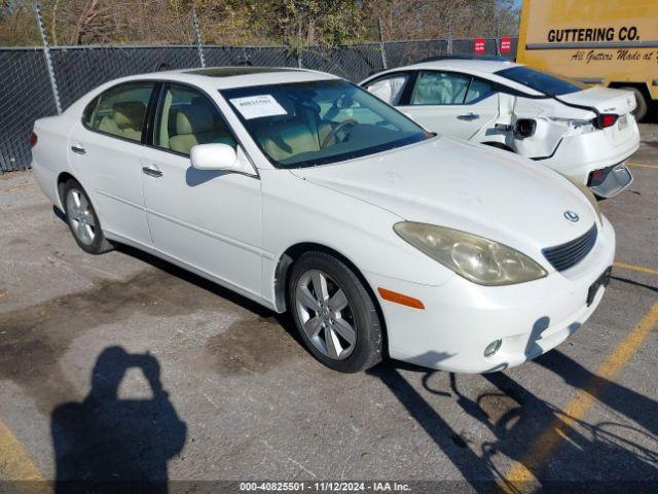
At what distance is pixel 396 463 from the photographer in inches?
104

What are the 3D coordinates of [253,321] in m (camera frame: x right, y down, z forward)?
(-0.52, 0.51, 3.97)

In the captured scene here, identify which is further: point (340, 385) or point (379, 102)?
point (379, 102)

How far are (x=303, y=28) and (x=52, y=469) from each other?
1486cm

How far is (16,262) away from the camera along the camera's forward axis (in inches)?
204

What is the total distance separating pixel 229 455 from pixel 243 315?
1.43m

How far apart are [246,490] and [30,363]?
1822mm

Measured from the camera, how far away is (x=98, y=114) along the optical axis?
4801 mm

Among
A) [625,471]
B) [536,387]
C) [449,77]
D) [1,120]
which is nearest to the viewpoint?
[625,471]

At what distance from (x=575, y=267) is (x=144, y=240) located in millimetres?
3048

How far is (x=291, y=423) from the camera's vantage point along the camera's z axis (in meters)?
2.94

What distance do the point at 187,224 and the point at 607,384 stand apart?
2.74 m

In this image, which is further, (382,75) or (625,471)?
(382,75)

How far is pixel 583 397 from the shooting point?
3.04 m

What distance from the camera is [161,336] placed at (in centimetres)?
382

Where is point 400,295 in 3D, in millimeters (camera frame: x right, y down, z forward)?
(348, 238, 2809)

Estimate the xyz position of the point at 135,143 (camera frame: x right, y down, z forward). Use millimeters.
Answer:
(-1441, -768, 4289)

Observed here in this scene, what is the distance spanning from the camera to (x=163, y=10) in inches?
577

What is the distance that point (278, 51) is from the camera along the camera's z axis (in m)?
12.7

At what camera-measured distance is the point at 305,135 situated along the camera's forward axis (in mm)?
3795

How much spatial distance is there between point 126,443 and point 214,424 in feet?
1.40

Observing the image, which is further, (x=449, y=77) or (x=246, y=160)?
(x=449, y=77)

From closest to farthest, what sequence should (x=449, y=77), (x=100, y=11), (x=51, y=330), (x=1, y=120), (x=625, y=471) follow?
(x=625, y=471) → (x=51, y=330) → (x=449, y=77) → (x=1, y=120) → (x=100, y=11)
